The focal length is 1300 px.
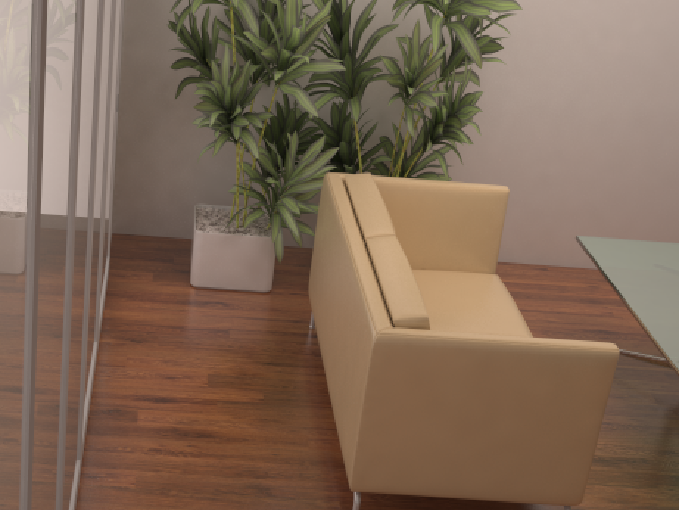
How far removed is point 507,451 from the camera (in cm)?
471

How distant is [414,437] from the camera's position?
4647 millimetres

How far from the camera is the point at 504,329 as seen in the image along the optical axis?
5625 mm

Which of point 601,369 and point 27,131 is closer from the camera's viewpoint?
point 27,131

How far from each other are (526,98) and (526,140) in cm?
24

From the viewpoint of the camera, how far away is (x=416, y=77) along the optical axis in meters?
6.25

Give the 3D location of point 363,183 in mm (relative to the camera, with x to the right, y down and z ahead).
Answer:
(100, -317, 5905)

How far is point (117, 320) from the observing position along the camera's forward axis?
6.19m

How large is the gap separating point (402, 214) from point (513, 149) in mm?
1413

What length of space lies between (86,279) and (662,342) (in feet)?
7.71

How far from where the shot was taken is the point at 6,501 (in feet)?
6.92

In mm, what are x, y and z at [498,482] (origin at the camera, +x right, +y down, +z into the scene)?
(570, 824, 4751)

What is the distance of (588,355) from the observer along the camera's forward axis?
460 centimetres

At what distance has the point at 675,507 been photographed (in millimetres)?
5248

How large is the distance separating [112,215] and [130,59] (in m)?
0.85

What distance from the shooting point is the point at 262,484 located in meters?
4.98

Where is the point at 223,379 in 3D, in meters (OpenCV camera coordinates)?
(-0.52, 0.55, 5.76)

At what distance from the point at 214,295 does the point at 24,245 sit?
177 inches

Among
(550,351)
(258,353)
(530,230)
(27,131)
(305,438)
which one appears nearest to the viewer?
(27,131)

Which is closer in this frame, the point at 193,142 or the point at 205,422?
the point at 205,422

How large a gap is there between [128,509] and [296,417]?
3.43ft

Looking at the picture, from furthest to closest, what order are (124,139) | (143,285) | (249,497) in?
(124,139)
(143,285)
(249,497)

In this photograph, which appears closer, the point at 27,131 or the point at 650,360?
the point at 27,131
